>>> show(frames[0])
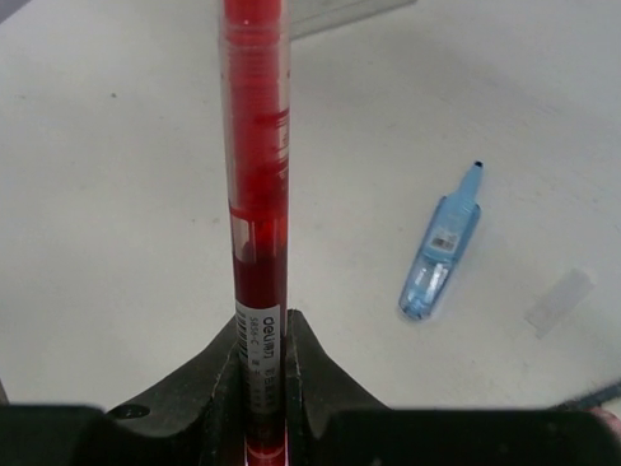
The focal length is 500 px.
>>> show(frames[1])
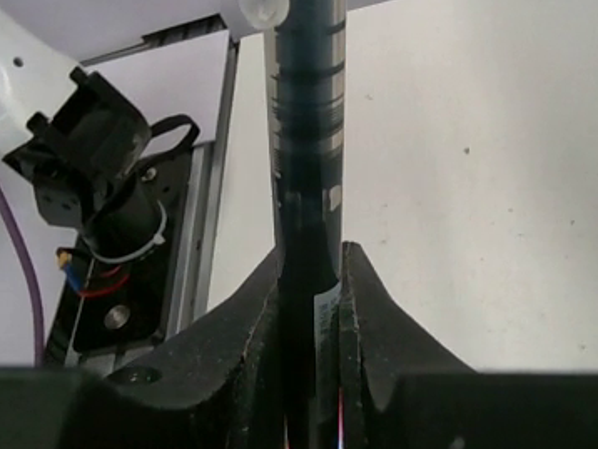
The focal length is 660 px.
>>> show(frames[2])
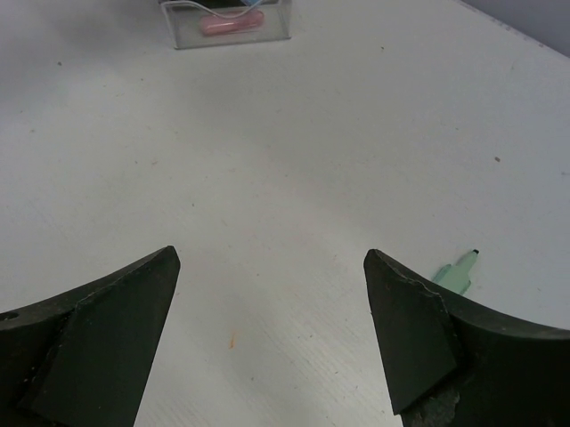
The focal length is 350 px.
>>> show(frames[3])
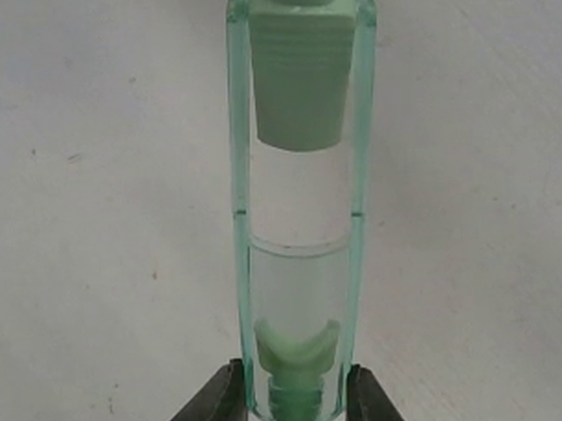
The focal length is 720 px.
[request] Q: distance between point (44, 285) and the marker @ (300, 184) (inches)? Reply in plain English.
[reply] ~8.1 in
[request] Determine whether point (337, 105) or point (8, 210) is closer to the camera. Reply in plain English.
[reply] Should be point (337, 105).
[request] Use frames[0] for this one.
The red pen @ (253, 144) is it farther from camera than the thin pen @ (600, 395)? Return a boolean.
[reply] false
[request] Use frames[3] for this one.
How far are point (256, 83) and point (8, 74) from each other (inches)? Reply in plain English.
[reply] Approximately 9.8 in.
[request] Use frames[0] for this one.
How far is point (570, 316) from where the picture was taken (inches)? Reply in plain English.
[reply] 11.2 in from the camera.
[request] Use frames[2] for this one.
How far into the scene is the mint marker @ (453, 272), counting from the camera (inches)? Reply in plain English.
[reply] About 12.3 in.
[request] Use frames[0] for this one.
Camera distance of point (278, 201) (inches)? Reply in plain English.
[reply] Maybe 3.1 in.
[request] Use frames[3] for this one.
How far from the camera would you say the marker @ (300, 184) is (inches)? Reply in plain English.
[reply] Looks like 5.3 in.
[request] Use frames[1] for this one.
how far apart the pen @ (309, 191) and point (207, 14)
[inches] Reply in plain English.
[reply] Roughly 28.0 in in a straight line.
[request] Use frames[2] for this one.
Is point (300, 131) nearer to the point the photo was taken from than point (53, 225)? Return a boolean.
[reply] false
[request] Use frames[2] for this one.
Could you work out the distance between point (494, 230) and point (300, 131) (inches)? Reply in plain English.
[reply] The distance is about 8.9 in.
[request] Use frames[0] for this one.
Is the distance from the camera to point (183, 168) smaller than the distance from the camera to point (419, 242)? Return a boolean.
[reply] false
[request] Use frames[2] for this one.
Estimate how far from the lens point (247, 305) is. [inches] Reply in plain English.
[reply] Around 11.9 in.
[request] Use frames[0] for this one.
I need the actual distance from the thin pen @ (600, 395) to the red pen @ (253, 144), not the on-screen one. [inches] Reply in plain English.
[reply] 10.3 in or so.
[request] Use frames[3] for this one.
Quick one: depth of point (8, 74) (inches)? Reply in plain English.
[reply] Looks like 13.7 in.
